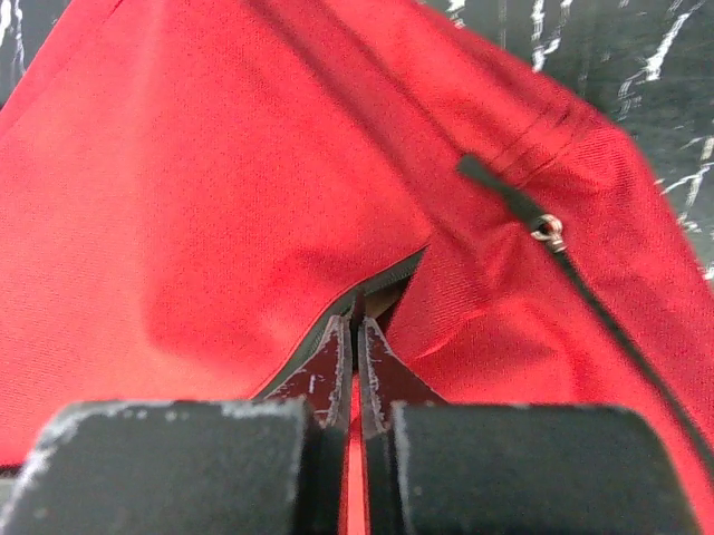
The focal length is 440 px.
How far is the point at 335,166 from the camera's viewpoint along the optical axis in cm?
20.2

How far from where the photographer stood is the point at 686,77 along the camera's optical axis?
0.19 meters

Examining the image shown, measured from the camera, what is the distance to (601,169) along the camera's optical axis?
0.20 m

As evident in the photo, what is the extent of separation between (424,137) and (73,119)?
188 millimetres

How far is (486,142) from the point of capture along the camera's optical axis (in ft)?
0.67

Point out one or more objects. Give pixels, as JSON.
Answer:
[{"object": "dark zip", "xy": [393, 271]}]

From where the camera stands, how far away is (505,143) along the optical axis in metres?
0.20

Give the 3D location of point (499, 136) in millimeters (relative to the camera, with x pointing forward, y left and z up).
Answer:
(203, -64, 63)

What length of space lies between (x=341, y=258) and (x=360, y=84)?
0.268ft

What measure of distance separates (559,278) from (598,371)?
0.146 ft

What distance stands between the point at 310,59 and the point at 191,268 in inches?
4.54

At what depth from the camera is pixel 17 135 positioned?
0.784 ft

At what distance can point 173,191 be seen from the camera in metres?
0.22

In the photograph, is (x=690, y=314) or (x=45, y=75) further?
(x=45, y=75)

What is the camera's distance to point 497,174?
0.21 m

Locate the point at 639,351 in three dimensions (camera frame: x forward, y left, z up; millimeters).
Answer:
(179, -115, -33)
